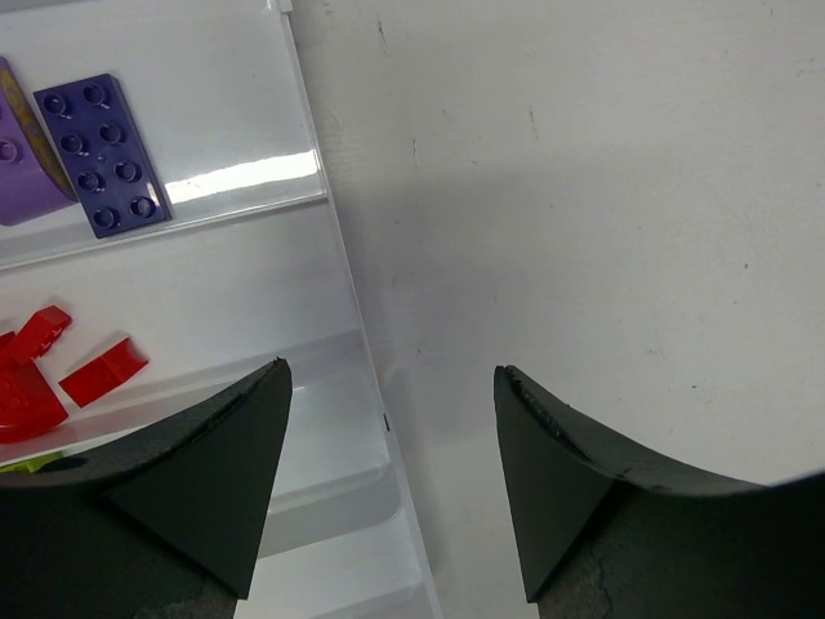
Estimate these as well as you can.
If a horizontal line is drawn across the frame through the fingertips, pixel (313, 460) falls below it.
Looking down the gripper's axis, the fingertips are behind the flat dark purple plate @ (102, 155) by 106 mm.
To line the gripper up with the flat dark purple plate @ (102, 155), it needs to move 128 mm left.
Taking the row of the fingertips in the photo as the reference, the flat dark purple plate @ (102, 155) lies above it.
